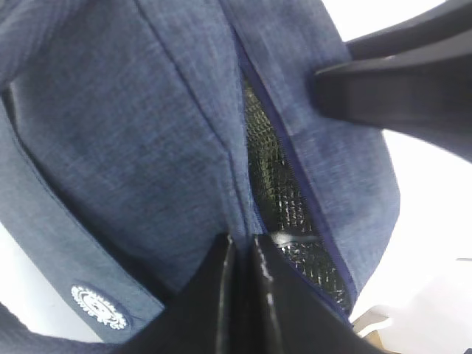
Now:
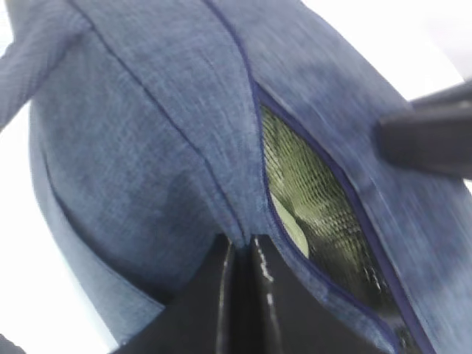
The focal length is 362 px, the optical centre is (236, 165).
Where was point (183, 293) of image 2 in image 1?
on the gripper
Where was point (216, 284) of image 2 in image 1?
on the gripper
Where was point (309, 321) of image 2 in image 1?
on the gripper
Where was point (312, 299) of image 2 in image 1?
on the gripper
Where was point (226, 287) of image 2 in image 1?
on the gripper
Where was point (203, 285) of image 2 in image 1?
on the gripper
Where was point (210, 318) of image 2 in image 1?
on the gripper
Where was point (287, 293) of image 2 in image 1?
on the gripper
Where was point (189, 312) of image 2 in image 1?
on the gripper
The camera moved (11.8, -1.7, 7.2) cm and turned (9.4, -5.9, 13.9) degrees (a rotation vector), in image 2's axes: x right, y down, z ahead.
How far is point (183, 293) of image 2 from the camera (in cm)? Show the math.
Same point in image 1: it moves with the camera, so can't triangulate
Depth by eye: about 8.2 cm
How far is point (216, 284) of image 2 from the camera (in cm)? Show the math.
Same point in image 1: it moves with the camera, so can't triangulate
Depth by eye: about 8.6 cm
